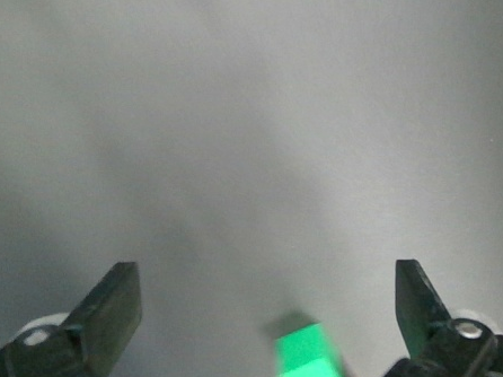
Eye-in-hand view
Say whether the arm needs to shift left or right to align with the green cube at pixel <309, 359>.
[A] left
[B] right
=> [B] right
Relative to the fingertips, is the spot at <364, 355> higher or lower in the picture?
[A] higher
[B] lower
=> [B] lower
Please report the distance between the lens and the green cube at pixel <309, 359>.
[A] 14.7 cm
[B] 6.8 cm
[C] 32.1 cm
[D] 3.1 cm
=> [C] 32.1 cm
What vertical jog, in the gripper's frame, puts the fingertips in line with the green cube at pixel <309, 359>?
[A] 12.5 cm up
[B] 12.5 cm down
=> [B] 12.5 cm down
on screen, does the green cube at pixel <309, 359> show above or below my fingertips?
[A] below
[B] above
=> [A] below
